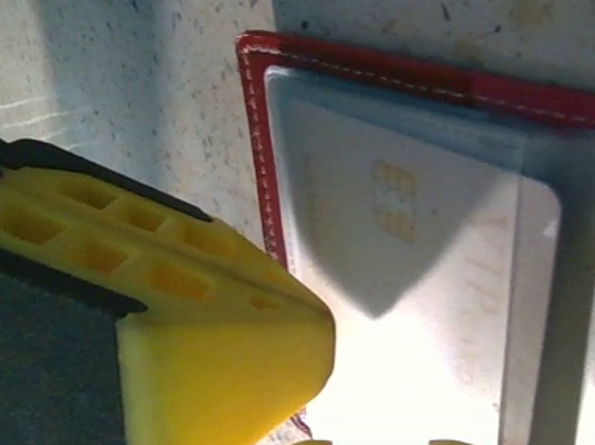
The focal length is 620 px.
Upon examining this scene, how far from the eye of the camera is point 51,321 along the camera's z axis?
0.085 metres

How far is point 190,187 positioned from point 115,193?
0.073 m

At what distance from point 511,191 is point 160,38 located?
126mm

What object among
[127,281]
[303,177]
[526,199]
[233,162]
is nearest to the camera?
[526,199]

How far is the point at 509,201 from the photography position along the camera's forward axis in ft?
0.243

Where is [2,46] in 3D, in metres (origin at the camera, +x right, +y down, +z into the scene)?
(-0.163, -0.098, 0.365)

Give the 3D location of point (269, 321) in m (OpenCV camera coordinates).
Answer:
(-0.004, 0.016, 0.099)

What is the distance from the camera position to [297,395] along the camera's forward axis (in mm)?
107

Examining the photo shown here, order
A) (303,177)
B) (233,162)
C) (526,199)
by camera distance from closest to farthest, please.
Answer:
1. (526,199)
2. (303,177)
3. (233,162)

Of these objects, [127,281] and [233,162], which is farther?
[233,162]

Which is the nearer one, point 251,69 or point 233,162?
point 251,69

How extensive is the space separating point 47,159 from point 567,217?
0.096m

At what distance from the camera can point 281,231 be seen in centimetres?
13.6

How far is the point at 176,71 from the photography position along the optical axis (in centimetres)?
17.1

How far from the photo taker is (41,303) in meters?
0.084

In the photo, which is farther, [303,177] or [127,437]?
[303,177]

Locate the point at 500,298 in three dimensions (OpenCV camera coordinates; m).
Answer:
(0.028, 0.010, 0.081)

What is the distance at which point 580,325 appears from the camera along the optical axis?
0.073 meters

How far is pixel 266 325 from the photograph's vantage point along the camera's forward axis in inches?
3.86

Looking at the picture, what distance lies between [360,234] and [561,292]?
0.040 metres

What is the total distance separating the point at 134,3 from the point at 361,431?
131mm

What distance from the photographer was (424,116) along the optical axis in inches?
3.25
